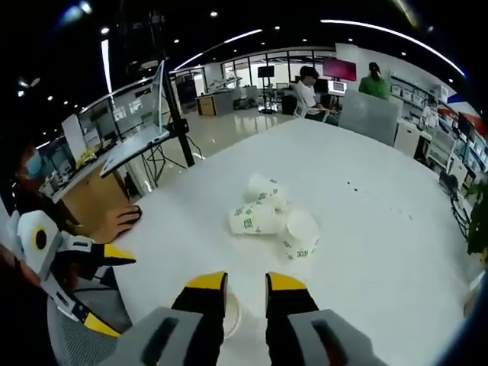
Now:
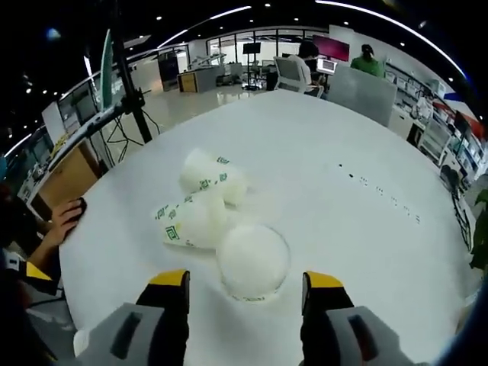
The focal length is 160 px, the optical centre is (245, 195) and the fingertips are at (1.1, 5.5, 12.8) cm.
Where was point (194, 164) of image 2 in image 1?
[255, 182]
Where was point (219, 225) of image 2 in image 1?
[277, 222]
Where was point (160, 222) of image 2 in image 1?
[239, 217]
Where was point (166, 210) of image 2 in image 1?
[243, 209]
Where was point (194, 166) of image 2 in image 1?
[255, 184]
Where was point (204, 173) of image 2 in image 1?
[262, 188]
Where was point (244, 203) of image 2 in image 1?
[286, 210]
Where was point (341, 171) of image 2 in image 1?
[352, 187]
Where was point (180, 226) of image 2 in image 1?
[255, 218]
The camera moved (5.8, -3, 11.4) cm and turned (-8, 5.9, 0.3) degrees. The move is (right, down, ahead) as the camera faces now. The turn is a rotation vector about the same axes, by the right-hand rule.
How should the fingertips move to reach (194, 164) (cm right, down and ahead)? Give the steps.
In image 1: (255, 182)
Lens distortion: too large to triangulate
Depth by eye ≈ 21.2 cm
Right of the camera ≈ -7.1 cm
Down from the camera ≈ -4.4 cm
From the fingertips = (right, down, depth) − fingertips = (-7.1, -4.4, 21.2) − (1.1, 5.5, 12.8) = (-8.2, -9.9, 8.4) cm
Between the fingers? no
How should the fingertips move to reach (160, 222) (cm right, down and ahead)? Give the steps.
In image 1: (239, 217)
Lens distortion: too large to triangulate
Depth by eye ≈ 16.4 cm
Right of the camera ≈ -9.7 cm
Down from the camera ≈ 3.1 cm
From the fingertips = (right, down, depth) − fingertips = (-9.7, 3.1, 16.4) − (1.1, 5.5, 12.8) = (-10.8, -2.4, 3.6) cm
Between the fingers? no
